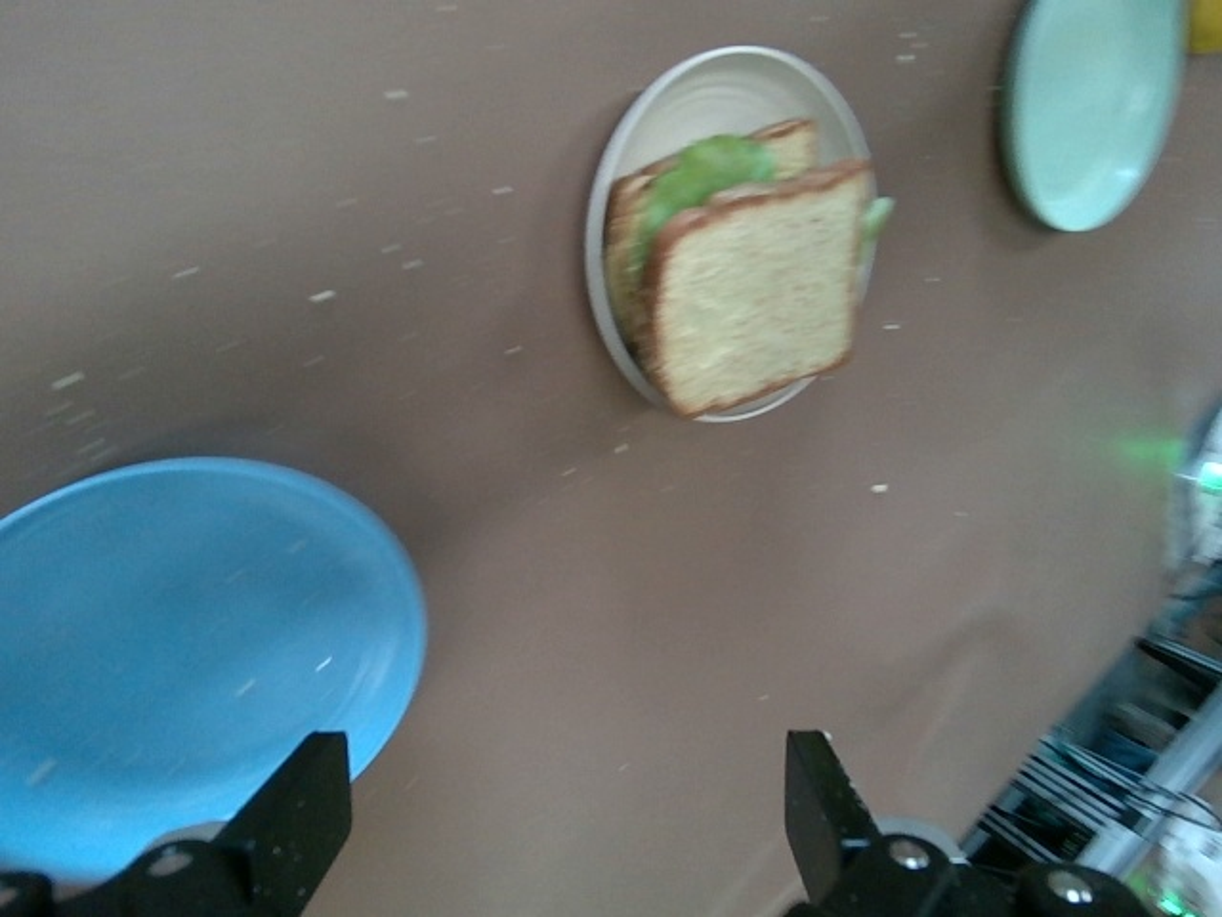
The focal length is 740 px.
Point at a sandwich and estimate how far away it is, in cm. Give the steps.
Position in the image: (732, 239)
Endpoints: (719, 136), (774, 390)
Span in the image = sqrt((774 - 719)^2 + (390 - 136)^2) = 260 px
Physical span: about 13.4 cm
Distance from the camera = focal length * physical span / span in the image = 740 * 13.4 / 260 = 38.1 cm
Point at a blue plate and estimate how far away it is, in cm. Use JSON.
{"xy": [1096, 65], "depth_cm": 55.3}
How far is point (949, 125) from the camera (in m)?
0.504
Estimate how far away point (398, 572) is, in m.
0.372
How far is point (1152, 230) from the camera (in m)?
0.677
